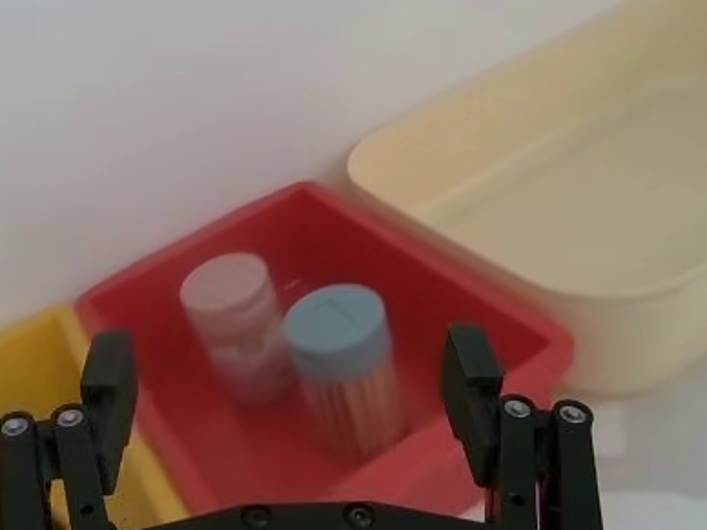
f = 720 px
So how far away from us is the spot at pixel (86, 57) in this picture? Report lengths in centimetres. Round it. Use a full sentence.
The distance from the camera to the spot at pixel (86, 57) is 40 centimetres.

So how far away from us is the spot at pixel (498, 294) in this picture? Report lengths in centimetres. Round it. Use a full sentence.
The distance from the camera to the spot at pixel (498, 294) is 37 centimetres.

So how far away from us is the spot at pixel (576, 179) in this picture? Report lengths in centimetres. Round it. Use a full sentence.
The distance from the camera to the spot at pixel (576, 179) is 58 centimetres.

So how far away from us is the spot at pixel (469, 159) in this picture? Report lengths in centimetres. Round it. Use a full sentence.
The distance from the camera to the spot at pixel (469, 159) is 58 centimetres.

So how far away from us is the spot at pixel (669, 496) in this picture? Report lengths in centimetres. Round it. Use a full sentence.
The distance from the camera to the spot at pixel (669, 496) is 35 centimetres.

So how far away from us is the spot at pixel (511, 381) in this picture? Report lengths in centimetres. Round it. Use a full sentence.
The distance from the camera to the spot at pixel (511, 381) is 32 centimetres.

